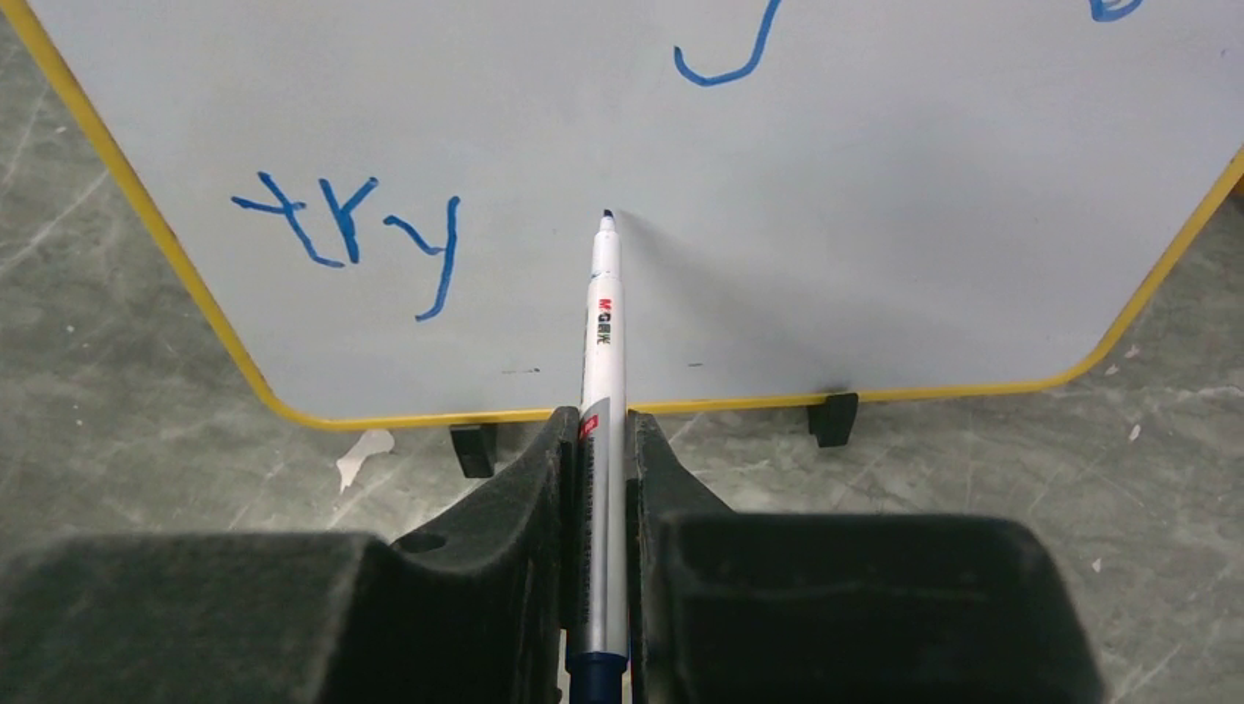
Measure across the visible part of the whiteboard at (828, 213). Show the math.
Physical size ≈ 34.8 cm
Edges: (141, 213), (1206, 213)
Apparent size = 1206 − 141 = 1065 px
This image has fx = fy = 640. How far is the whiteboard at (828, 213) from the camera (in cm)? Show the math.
Distance = focal length × physical size / apparent size = 640 × 34.8 / 1065 = 20.9 cm
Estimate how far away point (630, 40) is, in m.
0.167
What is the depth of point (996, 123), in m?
0.190
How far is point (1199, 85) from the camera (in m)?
0.184
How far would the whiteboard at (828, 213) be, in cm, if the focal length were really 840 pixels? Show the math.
Distance = focal length × physical size / apparent size = 840 × 34.8 / 1065 = 27.4 cm
